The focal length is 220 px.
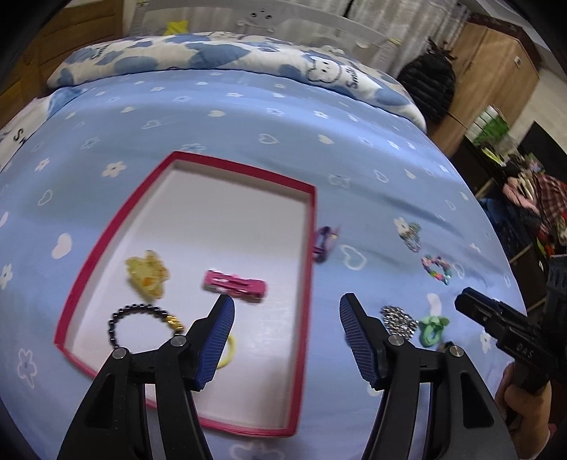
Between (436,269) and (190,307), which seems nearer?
(190,307)

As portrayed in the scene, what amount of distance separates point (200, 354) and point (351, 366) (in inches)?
6.50

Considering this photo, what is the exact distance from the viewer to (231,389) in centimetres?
14.5

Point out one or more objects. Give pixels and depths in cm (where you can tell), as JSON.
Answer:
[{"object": "pink hair clip", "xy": [235, 285], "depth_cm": 19.5}, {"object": "red-rimmed white tray", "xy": [308, 247]}, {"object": "yellow hair tie", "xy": [230, 350]}, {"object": "black bead bracelet", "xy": [141, 325]}]

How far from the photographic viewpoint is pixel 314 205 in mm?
270

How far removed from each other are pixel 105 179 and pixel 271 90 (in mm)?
571

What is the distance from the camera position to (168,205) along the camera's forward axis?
0.24 meters

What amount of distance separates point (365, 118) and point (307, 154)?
18.24 inches

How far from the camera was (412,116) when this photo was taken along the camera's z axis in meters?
0.89

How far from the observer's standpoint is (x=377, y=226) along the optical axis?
1.049ft

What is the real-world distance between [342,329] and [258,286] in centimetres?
9.6

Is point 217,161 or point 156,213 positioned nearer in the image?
point 156,213

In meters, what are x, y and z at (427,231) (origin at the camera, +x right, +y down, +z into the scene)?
(0.266, -0.019, 0.354)

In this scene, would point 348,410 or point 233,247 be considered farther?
point 233,247

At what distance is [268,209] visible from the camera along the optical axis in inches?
10.93

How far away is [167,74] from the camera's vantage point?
528 millimetres

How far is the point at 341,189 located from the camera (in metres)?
0.35

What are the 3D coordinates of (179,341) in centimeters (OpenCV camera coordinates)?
(-4.2, 3.9, 7.2)
